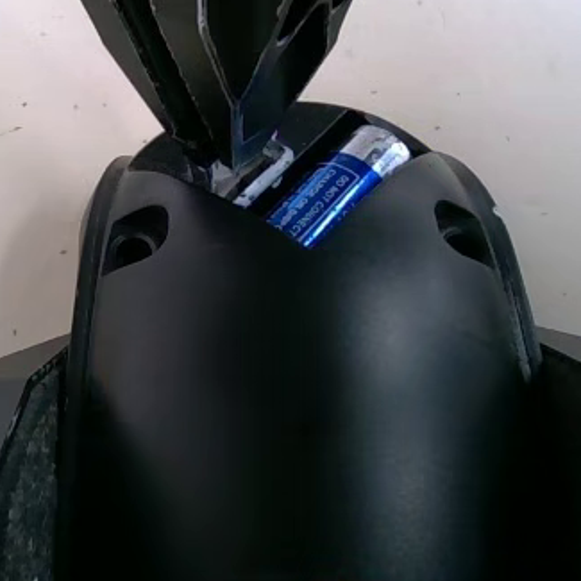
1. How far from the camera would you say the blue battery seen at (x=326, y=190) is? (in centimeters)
Roughly 9.9 cm
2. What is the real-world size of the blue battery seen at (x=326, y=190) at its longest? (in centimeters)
Roughly 2.1 cm
